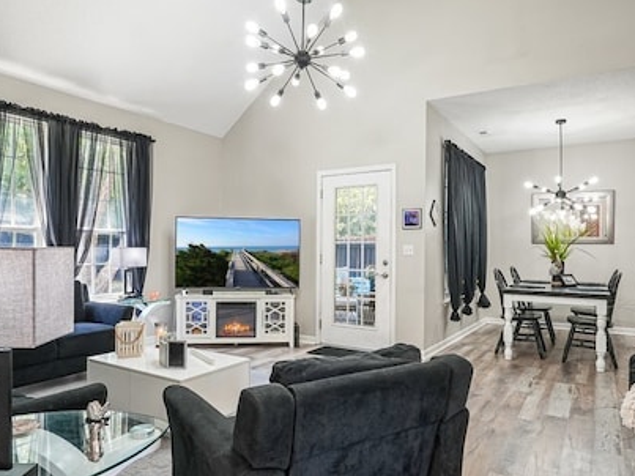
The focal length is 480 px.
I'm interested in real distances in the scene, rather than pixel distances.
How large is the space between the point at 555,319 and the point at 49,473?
23.9 feet

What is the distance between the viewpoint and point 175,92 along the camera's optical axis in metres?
5.69

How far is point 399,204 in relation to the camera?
5.21 m

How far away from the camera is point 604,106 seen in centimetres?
518

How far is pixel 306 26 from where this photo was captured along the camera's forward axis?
5.73m

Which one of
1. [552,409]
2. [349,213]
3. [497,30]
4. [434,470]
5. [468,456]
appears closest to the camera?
[434,470]

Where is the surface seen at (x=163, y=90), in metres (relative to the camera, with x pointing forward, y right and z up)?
(5.58, -1.78, 1.69)

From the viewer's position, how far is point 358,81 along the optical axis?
5546 millimetres

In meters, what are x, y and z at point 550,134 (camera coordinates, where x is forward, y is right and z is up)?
(6.35, 3.08, 1.35)

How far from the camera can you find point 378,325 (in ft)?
17.6

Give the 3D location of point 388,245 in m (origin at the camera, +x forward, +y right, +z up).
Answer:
(5.31, 0.79, -0.09)

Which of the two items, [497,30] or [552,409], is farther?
[497,30]

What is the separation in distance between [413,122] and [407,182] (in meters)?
0.64

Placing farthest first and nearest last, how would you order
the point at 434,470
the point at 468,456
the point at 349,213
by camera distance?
1. the point at 349,213
2. the point at 468,456
3. the point at 434,470

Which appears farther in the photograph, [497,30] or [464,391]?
[497,30]

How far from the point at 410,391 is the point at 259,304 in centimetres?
430

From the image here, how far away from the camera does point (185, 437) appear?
167 cm

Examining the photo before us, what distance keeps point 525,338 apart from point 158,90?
16.7 feet

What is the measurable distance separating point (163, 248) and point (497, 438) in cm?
445

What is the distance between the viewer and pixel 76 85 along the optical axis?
496 cm

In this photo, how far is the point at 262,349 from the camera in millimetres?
5559

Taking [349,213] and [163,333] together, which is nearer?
[163,333]

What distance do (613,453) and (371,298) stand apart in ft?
9.75
